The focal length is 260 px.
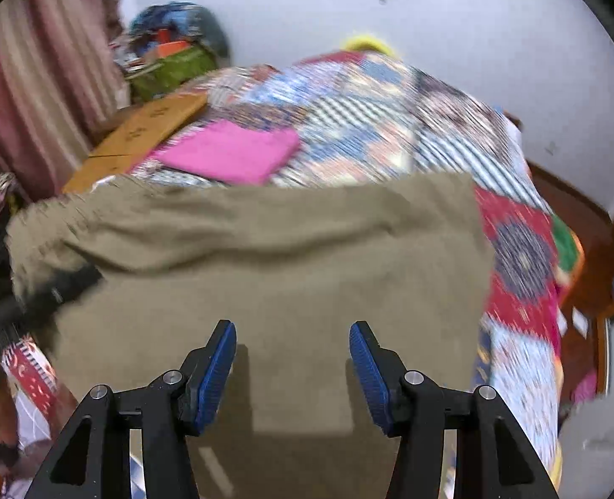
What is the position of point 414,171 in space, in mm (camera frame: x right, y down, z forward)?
(136, -100, 300)

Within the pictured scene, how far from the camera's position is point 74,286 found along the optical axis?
0.369ft

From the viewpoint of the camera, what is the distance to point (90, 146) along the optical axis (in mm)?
1046

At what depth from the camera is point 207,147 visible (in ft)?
1.363

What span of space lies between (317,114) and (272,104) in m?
0.115

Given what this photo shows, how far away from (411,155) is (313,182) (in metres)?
0.139

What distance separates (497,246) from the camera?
0.256 metres

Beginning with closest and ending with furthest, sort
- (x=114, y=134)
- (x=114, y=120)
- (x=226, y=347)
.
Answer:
(x=226, y=347)
(x=114, y=134)
(x=114, y=120)

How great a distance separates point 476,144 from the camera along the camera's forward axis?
355 mm

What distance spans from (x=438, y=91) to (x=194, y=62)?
1.440 m

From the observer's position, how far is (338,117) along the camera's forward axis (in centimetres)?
48.6

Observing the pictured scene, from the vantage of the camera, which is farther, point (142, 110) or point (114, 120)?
point (114, 120)

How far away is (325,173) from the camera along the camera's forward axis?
31.8cm

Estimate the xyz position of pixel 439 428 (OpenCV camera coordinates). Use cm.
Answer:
(3.5, 4.5, 4.9)

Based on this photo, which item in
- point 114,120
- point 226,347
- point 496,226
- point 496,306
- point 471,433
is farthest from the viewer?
point 114,120

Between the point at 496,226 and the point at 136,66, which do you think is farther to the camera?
the point at 136,66

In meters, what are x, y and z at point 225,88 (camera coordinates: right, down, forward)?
(-0.299, -0.620, 0.826)

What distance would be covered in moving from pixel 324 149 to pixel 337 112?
0.635ft

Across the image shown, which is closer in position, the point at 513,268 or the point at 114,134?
the point at 513,268

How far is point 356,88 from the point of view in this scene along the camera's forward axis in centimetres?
51.1

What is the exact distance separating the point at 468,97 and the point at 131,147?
0.887 metres

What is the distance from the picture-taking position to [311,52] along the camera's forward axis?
1194 millimetres

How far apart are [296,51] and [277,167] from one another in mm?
1331
